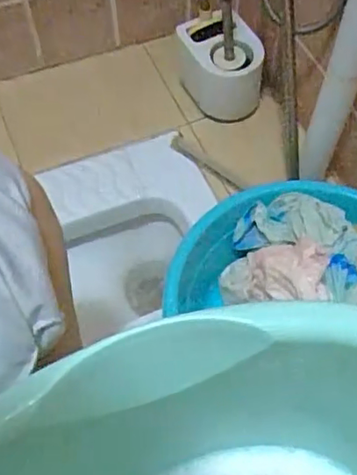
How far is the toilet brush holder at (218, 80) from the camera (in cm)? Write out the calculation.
Endpoints: (218, 12), (218, 122)
Physical size ≈ 19.7 cm
Apparent size = 122 - 12 = 110 px
Focal length ≈ 570 px
Distance = focal length * physical size / apparent size = 570 * 19.7 / 110 = 102.1 cm
